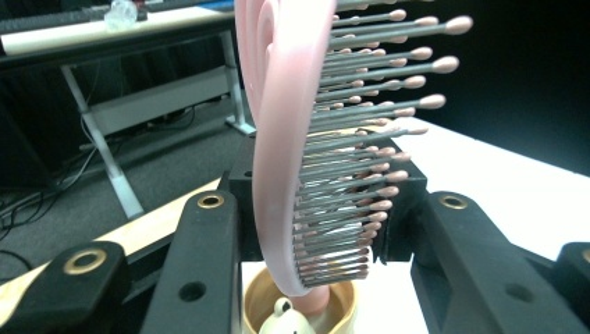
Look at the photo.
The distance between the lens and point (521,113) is 52.0 cm.
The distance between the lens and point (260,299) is 20.4 cm.
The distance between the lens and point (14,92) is 119.6 cm.
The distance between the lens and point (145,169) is 159.2 cm.
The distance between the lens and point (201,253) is 6.0 cm.
